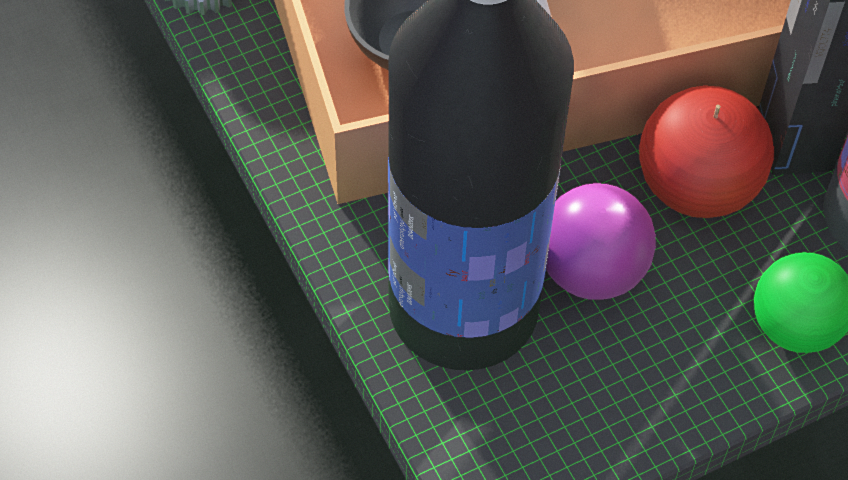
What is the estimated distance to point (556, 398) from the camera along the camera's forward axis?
3.350 feet

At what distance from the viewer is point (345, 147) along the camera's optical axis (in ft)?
3.402

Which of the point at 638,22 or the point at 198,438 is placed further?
the point at 198,438

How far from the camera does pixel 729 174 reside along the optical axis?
1031 mm

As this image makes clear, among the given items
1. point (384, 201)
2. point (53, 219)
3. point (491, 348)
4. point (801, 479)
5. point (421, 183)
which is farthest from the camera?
point (53, 219)

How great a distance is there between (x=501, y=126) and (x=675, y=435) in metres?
0.265

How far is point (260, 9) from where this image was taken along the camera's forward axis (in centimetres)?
116.2

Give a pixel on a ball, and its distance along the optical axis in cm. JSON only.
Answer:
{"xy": [599, 242], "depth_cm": 100.3}

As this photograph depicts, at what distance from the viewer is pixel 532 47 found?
2.682 feet

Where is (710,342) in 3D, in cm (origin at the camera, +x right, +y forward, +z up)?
(16.5, 104.1, -5.9)

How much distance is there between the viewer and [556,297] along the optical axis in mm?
1055

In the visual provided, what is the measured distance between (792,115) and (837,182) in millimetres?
48

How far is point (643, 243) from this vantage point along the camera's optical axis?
1.013 m

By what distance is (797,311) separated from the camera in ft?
3.270

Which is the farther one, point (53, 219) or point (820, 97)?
point (53, 219)

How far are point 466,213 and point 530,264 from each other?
8.1 cm

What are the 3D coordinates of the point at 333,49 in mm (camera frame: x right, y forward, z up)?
(-57, 1142, 121)

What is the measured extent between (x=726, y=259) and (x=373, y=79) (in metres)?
0.247
